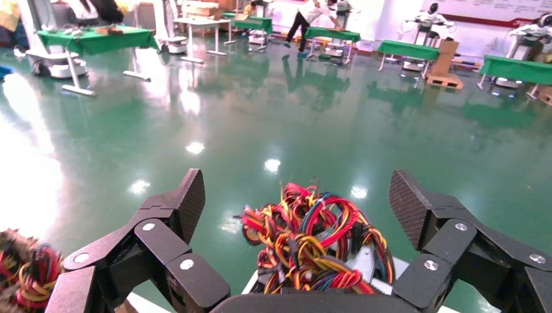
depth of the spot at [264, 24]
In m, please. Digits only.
5.14
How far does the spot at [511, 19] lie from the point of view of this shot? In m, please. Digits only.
4.58
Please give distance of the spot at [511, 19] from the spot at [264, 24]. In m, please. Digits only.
4.08
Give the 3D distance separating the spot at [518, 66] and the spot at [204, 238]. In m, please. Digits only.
5.09
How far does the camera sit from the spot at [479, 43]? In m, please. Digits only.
4.86
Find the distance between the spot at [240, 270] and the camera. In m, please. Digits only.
1.25
